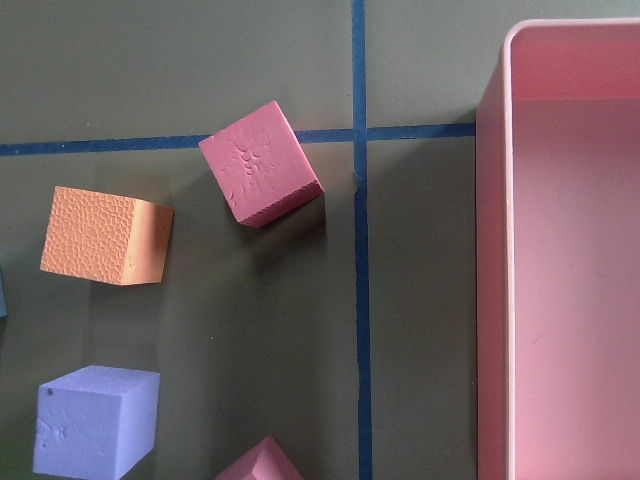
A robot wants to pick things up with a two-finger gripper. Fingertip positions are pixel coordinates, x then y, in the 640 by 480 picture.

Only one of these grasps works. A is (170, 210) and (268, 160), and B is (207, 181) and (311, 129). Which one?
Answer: B

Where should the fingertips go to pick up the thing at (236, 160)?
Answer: [[218, 196], [316, 143]]

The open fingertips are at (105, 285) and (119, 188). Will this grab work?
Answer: Yes

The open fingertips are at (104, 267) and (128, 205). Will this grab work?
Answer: No

